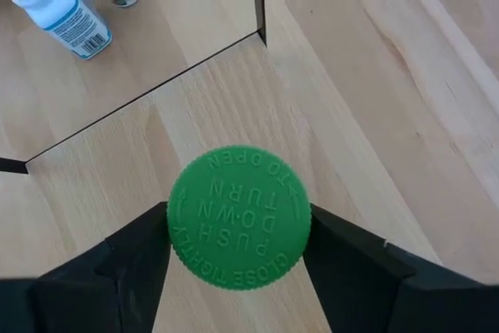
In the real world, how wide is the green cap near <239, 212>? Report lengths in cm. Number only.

4.2

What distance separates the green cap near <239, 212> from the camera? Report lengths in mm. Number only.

88

